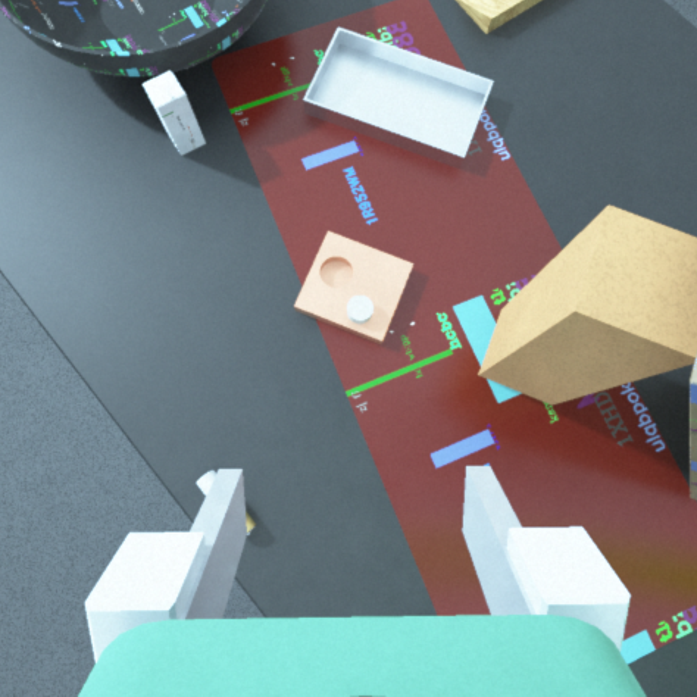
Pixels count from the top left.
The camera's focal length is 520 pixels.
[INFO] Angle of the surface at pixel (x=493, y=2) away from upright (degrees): 73 deg
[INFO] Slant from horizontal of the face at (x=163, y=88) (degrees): 0 deg
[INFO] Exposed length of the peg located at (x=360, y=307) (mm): 11mm
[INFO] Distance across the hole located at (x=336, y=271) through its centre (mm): 26mm
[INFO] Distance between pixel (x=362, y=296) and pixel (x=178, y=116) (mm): 197mm
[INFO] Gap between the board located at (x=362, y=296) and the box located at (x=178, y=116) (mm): 134mm
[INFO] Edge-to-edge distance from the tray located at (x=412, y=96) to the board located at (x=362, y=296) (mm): 99mm
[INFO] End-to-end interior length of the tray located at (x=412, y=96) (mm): 138mm
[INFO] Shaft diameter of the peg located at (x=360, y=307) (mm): 19mm
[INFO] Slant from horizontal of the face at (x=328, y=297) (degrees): 0 deg
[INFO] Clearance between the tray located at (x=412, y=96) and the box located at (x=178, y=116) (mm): 88mm
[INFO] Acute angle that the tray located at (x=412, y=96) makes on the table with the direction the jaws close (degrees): 22 deg
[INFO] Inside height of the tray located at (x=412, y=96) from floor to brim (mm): 15mm
